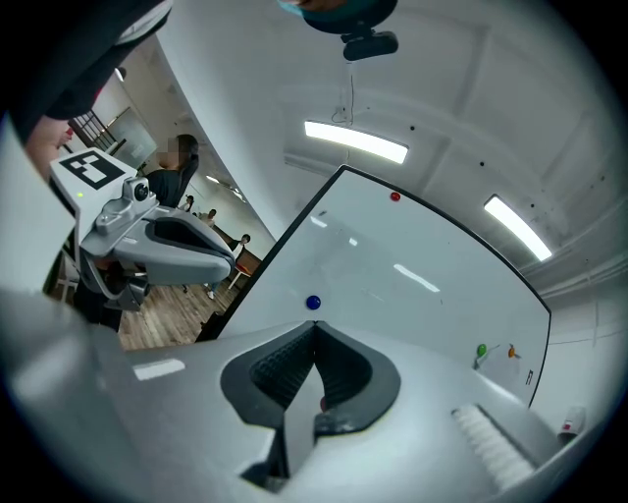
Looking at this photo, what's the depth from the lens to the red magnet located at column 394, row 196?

16.0 inches

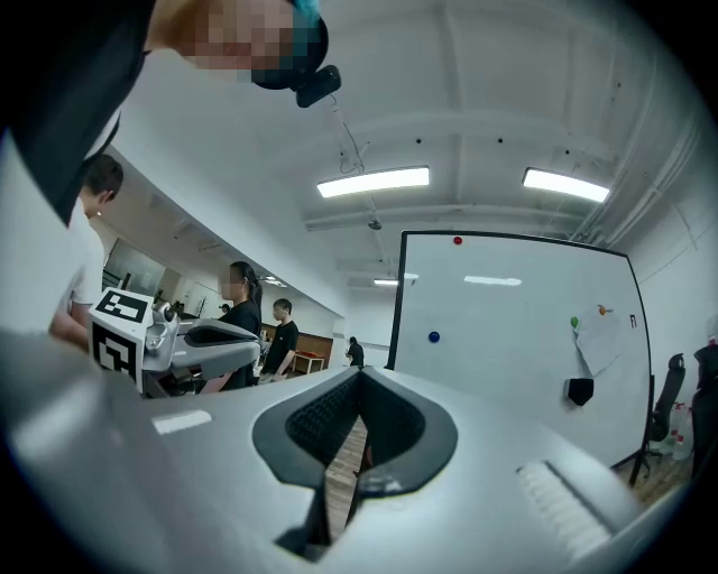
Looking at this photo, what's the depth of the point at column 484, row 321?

17.2 inches

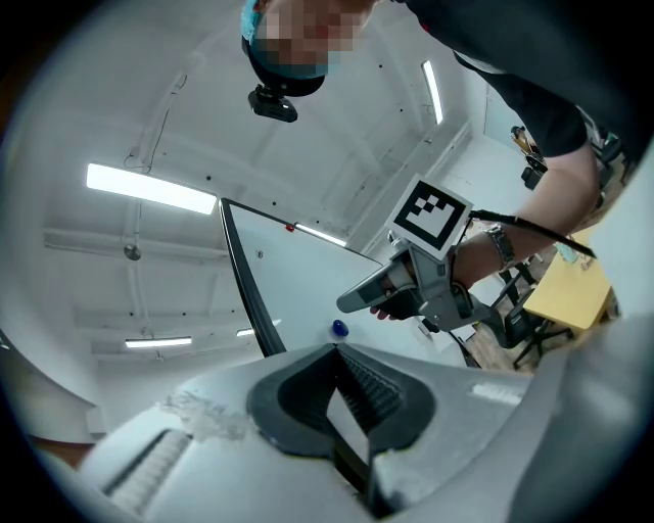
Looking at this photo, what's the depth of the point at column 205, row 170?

59.4 inches

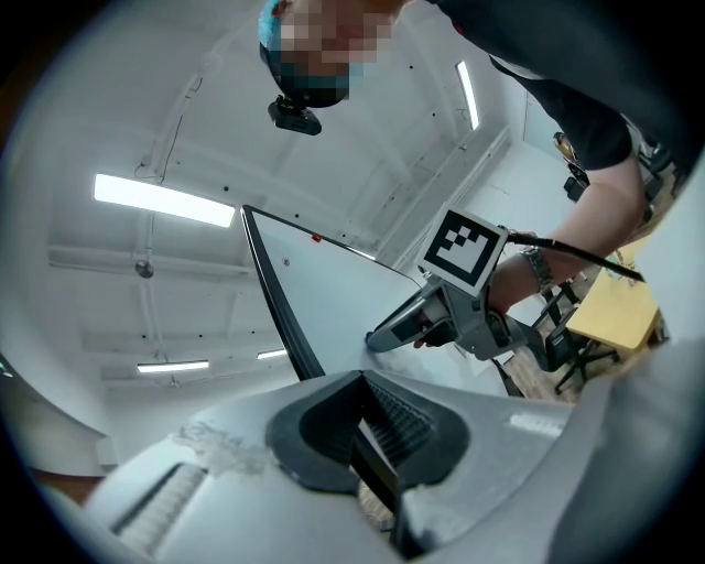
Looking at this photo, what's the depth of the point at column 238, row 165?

59.1 inches

